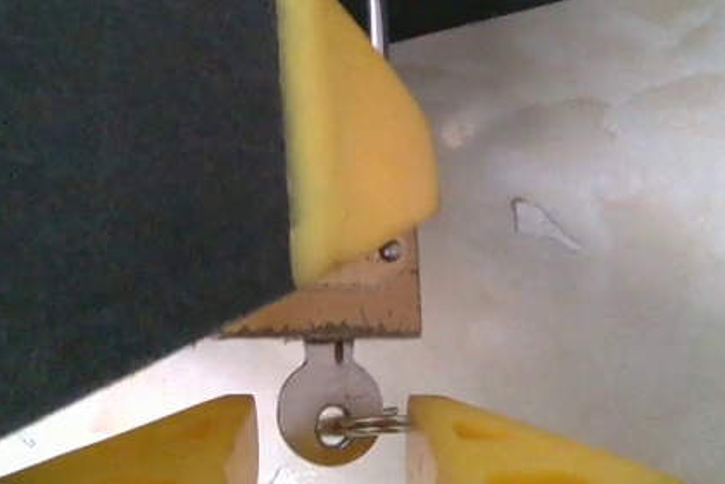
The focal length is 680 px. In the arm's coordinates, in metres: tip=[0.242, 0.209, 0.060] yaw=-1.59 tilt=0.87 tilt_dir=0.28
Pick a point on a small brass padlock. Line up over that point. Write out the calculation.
Small brass padlock: pixel (354, 296)
Spot straight below the gripper: (347, 430)
Error right in the image ≈ 0.004 m
Error up in the image ≈ 0.018 m
Image right, in the arm's axes = (cos(yaw), sin(yaw)) = (cos(-1.59), sin(-1.59)) = (-0.019, -1.000)
Image up, in the arm's axes = (-sin(yaw), cos(yaw)) = (1.000, -0.019)
Move = error right * image right + error up * image up = 0.004 * (-0.019, -1.000) + 0.018 * (1.000, -0.019) = (0.018, -0.004) m
Goal = tip + move = (0.242, 0.209) + (0.018, -0.004) = (0.260, 0.205) m
Distance to move = sqrt(0.018^2 + (-0.004)^2) = 0.018 m
Already lined up (within 0.02 m)? 0.018 < 0.02, so yes
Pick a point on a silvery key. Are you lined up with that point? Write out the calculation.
Silvery key: pixel (325, 405)
Spot straight below the gripper: (347, 430)
Error right in the image ≈ -0.003 m
Error up in the image ≈ 0.004 m
Image right, in the arm's axes = (cos(yaw), sin(yaw)) = (cos(-1.59), sin(-1.59)) = (-0.019, -1.000)
Image up, in the arm's axes = (-sin(yaw), cos(yaw)) = (1.000, -0.019)
Move = error right * image right + error up * image up = -0.003 * (-0.019, -1.000) + 0.004 * (1.000, -0.019) = (0.004, 0.003) m
Goal = tip + move = (0.242, 0.209) + (0.004, 0.003) = (0.246, 0.212) m
Distance to move = sqrt(0.004^2 + 0.003^2) = 0.005 m
Lined up (within 0.02 m)? 0.005 < 0.02, so yes
